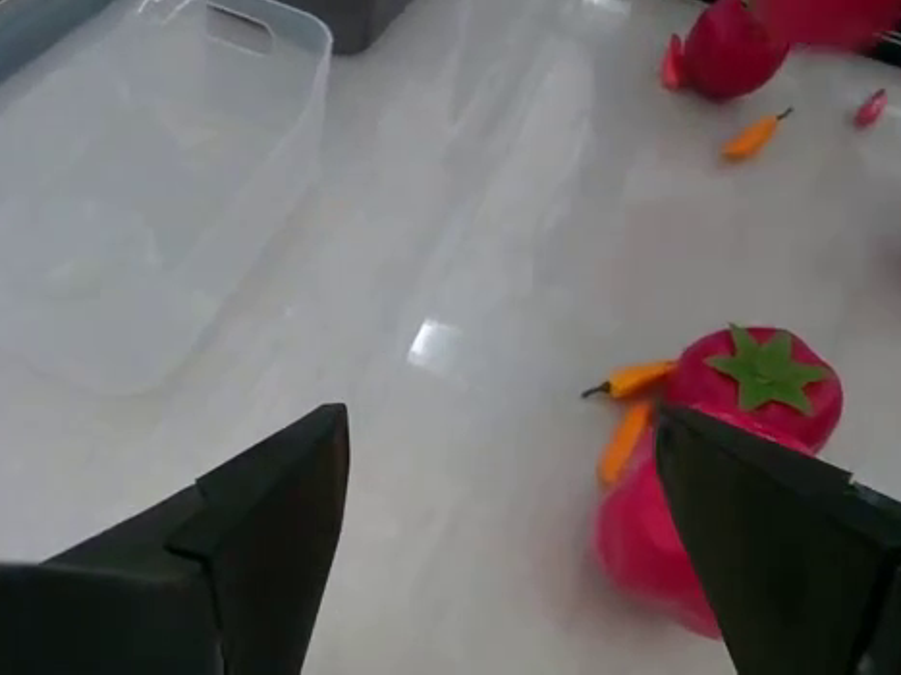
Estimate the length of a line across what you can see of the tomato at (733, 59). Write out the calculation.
True span: about 6.1 cm
Edge pixels: (697, 22), (759, 86)
Span in pixels = sqrt((759 - 697)^2 + (86 - 22)^2) = 89 px
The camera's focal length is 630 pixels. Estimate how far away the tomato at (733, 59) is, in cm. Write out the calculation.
Depth = focal length * true span / span in pixels = 630 * 6.1 / 89 = 43.2 cm
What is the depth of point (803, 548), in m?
0.069
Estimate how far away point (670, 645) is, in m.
0.246
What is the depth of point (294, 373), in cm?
28.7
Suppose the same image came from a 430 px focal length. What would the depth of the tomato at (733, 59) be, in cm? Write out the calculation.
Depth = focal length * true span / span in pixels = 430 * 6.1 / 89 = 29.5 cm
